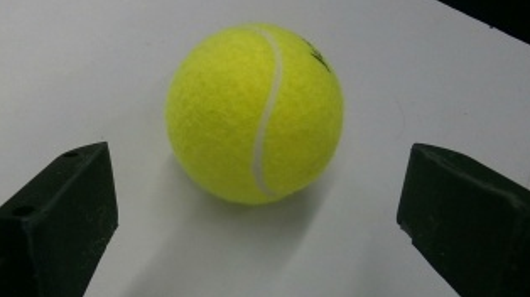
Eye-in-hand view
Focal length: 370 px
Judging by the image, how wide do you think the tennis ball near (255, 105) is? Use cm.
6.1 cm

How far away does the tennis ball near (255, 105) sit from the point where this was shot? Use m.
0.112 m

